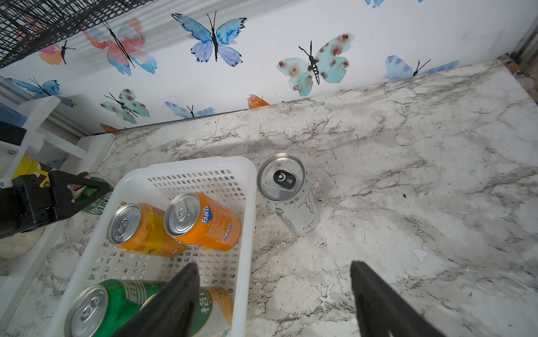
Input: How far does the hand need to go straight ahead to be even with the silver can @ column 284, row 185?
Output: 4.1 inches.
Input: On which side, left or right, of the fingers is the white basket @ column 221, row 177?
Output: Left.
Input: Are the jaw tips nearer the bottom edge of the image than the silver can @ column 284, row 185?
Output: Yes.
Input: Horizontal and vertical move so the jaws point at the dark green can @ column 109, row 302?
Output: Left 7.5 inches and down 5.6 inches.
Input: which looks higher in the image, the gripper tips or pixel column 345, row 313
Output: The gripper tips.
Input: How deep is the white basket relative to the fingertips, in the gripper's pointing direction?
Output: 8.0 inches.
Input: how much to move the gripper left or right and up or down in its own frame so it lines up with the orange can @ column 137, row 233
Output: Left 7.1 inches and down 3.9 inches.
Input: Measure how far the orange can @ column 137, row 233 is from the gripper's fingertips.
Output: 9.5 inches.
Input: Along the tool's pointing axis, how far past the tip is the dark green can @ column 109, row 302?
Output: 2.6 inches.
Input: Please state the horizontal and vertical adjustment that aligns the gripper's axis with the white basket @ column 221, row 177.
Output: Left 3.2 inches and down 2.4 inches.
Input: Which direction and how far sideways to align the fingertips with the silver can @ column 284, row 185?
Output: Right 0.5 inches.
